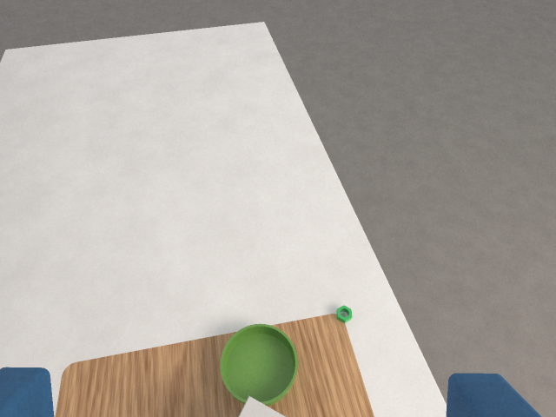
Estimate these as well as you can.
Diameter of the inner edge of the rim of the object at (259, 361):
3 inches
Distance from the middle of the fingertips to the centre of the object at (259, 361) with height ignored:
3 inches
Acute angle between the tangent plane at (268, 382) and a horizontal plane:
0 degrees
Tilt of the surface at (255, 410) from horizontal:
0 degrees
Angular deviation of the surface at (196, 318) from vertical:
90 degrees
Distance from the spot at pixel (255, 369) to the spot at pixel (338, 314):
4 inches
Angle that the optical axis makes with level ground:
52 degrees
